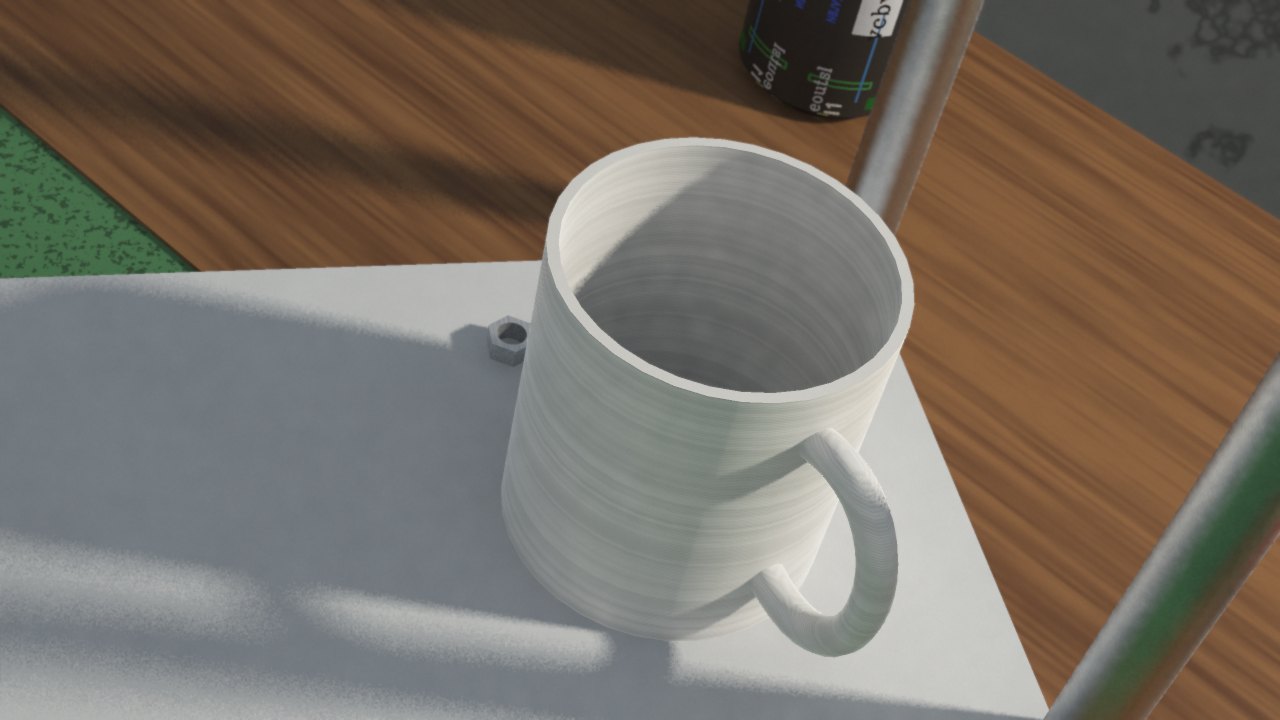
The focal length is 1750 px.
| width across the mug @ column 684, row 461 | 8.7 centimeters |
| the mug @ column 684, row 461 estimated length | 12.9 centimeters |
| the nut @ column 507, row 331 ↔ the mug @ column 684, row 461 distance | 12.8 centimeters |
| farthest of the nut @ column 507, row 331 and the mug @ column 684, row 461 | the nut |
